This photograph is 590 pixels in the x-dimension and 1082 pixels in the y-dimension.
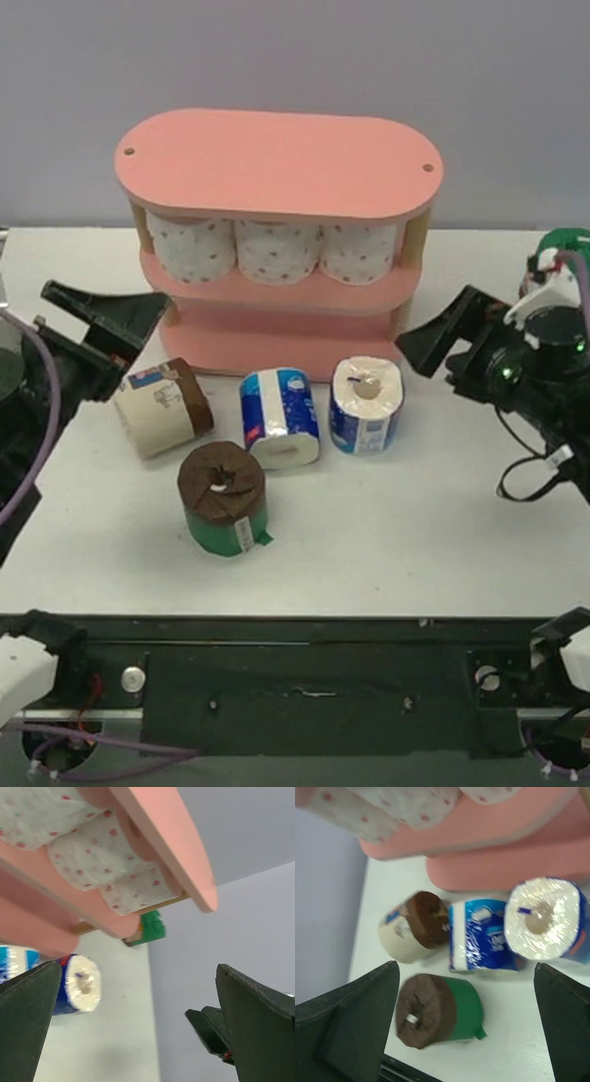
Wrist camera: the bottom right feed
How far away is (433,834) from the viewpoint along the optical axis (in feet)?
1.147

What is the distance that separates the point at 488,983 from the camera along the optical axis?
18.89 inches

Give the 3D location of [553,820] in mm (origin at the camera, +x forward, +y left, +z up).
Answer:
(412, -179, 185)

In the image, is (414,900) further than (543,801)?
Yes

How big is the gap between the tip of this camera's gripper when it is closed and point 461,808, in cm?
24.1

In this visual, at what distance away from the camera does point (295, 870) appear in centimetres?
75.8

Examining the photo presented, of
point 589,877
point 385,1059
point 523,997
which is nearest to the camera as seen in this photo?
point 589,877

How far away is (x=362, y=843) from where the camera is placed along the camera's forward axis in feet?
1.582

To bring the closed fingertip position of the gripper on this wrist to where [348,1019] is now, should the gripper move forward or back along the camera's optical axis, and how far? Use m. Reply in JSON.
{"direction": "back", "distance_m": 0.058}

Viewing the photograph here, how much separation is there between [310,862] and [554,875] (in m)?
0.676

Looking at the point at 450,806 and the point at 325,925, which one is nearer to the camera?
the point at 450,806

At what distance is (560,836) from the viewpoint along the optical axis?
1.311 ft

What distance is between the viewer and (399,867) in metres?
0.741

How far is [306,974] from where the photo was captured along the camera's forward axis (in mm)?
773

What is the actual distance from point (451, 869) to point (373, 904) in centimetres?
32.8

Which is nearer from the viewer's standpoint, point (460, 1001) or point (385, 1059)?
point (460, 1001)

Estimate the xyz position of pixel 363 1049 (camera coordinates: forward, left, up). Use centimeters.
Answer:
(10.3, 2.9, -4.3)

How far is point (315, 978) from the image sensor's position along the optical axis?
79.0cm

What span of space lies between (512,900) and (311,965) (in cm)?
64.5

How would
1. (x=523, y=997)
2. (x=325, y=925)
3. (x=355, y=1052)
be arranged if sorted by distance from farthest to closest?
(x=325, y=925)
(x=523, y=997)
(x=355, y=1052)

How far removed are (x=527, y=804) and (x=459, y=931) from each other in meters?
0.208

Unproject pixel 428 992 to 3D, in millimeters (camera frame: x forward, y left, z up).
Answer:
(423, 21, -91)

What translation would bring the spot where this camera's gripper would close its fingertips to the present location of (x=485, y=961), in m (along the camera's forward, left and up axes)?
(0.231, -0.049, -0.021)

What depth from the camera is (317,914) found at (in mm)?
799

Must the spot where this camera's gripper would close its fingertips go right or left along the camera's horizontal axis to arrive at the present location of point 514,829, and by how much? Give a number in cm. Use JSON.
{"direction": "right", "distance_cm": 6.0}

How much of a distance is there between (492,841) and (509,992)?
0.869ft

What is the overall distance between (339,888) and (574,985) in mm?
842
